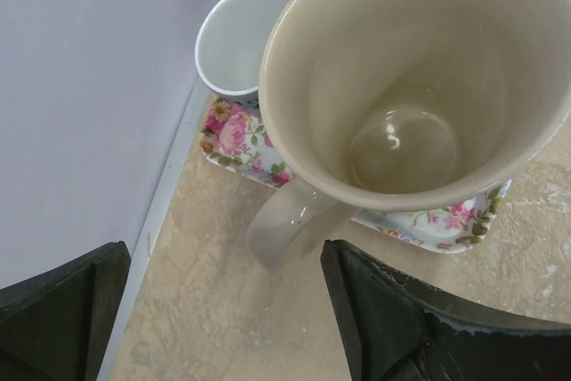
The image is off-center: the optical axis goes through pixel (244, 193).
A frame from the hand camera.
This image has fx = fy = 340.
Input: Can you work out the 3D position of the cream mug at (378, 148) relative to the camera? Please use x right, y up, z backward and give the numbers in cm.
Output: (8.6, 2.9, -21.9)
